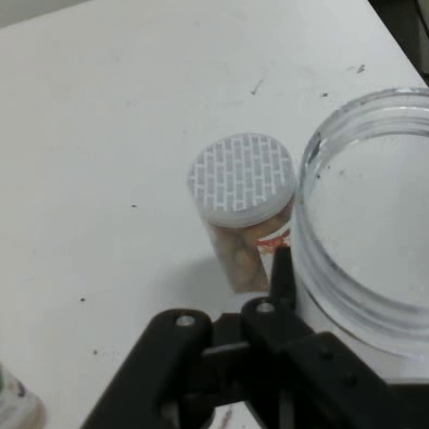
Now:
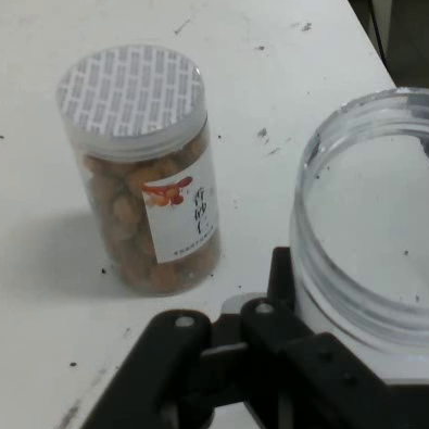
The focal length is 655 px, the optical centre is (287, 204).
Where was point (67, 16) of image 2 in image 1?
[163, 93]
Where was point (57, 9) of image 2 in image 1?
[153, 88]
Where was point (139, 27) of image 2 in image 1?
[221, 93]
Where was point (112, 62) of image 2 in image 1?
[221, 152]
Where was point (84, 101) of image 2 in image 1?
[207, 187]
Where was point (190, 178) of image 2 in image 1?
[290, 229]
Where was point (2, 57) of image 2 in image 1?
[119, 137]
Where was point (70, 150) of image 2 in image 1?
[187, 208]
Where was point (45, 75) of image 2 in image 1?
[155, 147]
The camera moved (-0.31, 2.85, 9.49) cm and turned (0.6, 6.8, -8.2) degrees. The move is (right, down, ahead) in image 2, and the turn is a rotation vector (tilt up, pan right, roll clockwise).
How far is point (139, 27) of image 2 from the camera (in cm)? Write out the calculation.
Match in image 1: (221, 93)
Lens distortion: small
Without the rotation = (221, 93) rotated by (-0.6, -6.8, 8.2) degrees = (158, 84)
Disparity in y = 84 - 27 = 57 px
Pixels from centre = 84 - 204 = -120 px
Depth = (focal length * move down - pixels from centre * move ahead) / disparity = (655 * 2.85 - (-120) * 9.49) / 57 = (1866.75 - (-1138.8)) / 57 = 3005.55 / 57 = 52.7 cm
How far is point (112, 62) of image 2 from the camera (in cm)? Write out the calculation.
Match in image 1: (221, 152)
Lens distortion: small
Without the rotation = (221, 152) rotated by (-0.6, -6.8, 8.2) degrees = (149, 143)
Disparity in y = 143 - 62 = 81 px
Pixels from centre = 143 - 204 = -61 px
Depth = (focal length * move down - pixels from centre * move ahead) / disparity = (655 * 2.85 - (-61) * 9.49) / 81 = (1866.75 - (-578.89)) / 81 = 2445.64 / 81 = 30.2 cm
